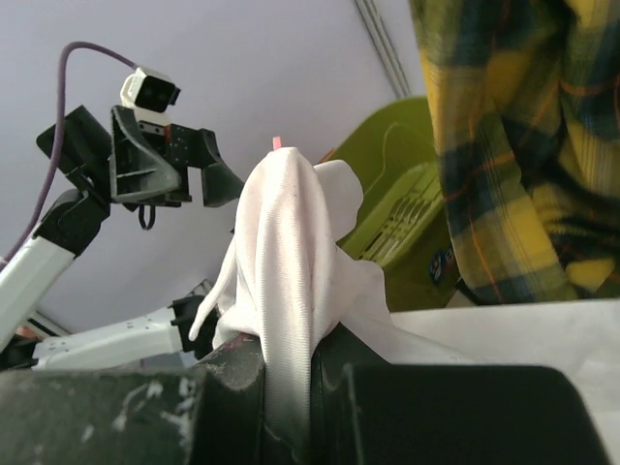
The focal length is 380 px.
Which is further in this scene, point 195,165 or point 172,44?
point 172,44

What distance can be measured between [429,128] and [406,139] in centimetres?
5.2

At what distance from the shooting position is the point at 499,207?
11.86 inches

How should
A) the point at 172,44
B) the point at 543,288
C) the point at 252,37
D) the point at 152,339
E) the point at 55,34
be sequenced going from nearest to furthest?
the point at 543,288, the point at 152,339, the point at 55,34, the point at 172,44, the point at 252,37

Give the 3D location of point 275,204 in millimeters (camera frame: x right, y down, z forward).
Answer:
(-9, -8, 98)

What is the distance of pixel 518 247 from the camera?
299 millimetres

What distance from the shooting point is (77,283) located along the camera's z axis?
81.5 centimetres

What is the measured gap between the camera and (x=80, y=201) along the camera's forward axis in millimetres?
465

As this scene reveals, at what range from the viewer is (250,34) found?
83.3cm

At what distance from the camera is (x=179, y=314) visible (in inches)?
23.71

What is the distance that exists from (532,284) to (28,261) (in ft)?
1.818

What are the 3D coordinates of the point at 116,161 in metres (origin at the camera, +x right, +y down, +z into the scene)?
(-0.200, -0.077, 0.391)

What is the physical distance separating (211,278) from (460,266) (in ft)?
2.468

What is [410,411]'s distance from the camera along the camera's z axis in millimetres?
31

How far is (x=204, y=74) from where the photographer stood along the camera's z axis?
812mm

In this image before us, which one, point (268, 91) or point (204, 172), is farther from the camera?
point (268, 91)

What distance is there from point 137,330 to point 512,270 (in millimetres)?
517

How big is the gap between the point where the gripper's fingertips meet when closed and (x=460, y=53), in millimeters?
165

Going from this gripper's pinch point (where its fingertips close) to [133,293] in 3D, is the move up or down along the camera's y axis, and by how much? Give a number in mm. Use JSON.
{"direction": "down", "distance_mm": 114}

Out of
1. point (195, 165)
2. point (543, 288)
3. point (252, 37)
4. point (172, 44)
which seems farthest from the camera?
point (252, 37)

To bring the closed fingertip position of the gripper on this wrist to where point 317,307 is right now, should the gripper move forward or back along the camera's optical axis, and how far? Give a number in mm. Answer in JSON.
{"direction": "back", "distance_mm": 59}

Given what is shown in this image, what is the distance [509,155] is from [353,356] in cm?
26.9

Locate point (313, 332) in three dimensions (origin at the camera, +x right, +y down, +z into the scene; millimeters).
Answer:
(1, 22, 85)

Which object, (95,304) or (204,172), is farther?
(95,304)

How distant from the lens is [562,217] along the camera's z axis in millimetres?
335

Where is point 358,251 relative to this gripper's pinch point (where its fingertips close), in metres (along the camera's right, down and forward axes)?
(0.092, 0.008, 0.537)
